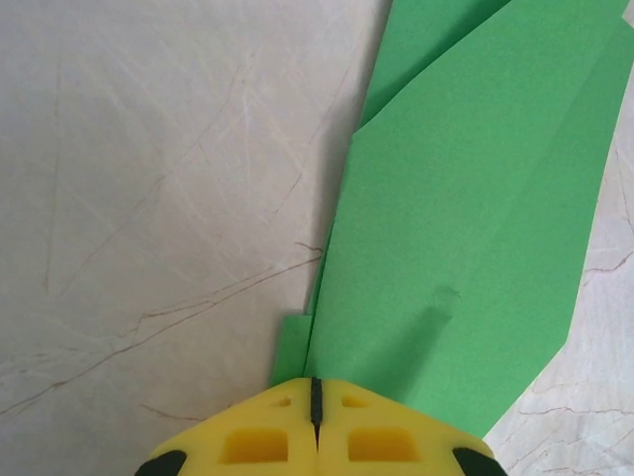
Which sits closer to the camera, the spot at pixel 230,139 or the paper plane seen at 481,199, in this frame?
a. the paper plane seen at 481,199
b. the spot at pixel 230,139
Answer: b.
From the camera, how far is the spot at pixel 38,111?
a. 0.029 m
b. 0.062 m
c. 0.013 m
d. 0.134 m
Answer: b.
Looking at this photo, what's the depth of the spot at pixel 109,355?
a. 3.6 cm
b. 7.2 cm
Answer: b.
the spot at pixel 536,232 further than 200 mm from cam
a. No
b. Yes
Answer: a.
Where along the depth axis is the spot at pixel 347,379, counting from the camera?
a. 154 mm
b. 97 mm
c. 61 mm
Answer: b.
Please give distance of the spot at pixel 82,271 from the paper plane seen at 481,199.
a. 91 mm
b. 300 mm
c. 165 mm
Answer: a.
